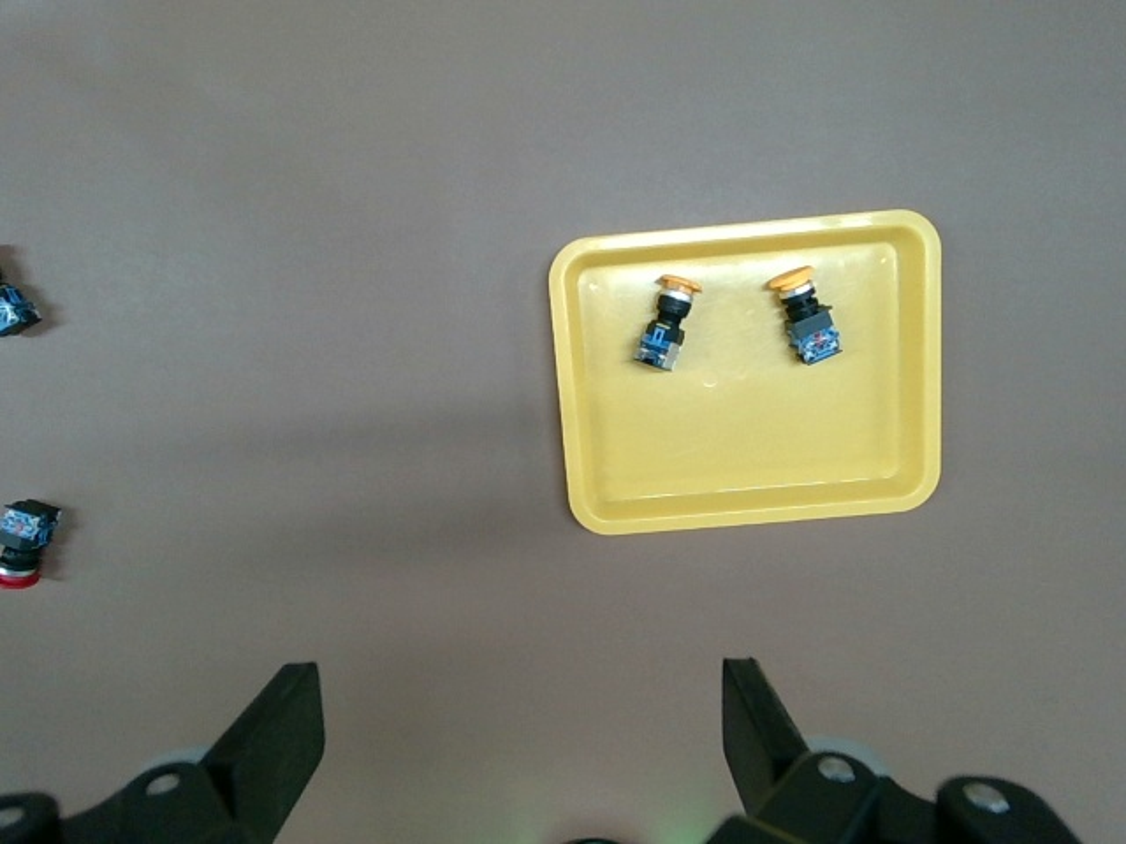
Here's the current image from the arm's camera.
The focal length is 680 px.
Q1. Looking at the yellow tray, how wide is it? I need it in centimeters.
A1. about 33.2 centimetres

